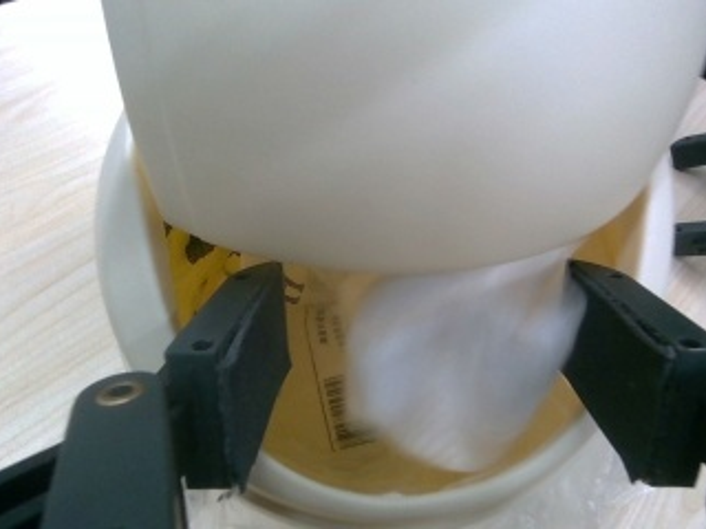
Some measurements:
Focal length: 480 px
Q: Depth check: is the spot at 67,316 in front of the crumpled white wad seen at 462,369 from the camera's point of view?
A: no
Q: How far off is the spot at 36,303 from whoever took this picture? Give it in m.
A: 0.248 meters
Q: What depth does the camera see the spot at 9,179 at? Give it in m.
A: 0.284 meters
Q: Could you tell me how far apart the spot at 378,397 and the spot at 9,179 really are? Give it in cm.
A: 28.5 centimeters
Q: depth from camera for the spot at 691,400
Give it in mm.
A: 66 millimeters
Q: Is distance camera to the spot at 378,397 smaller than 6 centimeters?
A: no
